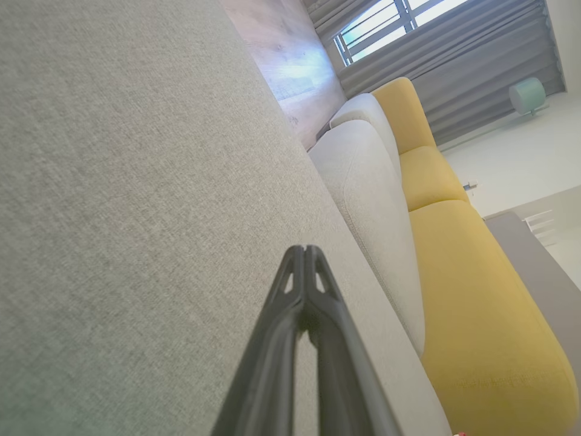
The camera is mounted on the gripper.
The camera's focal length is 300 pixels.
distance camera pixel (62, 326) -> Somewhere near 4.4 inches.
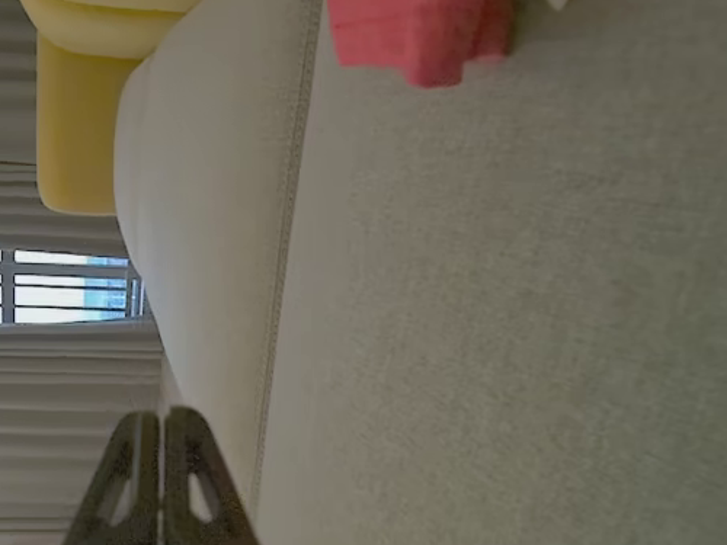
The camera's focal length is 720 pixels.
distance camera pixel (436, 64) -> Somewhere near 7.4 inches.
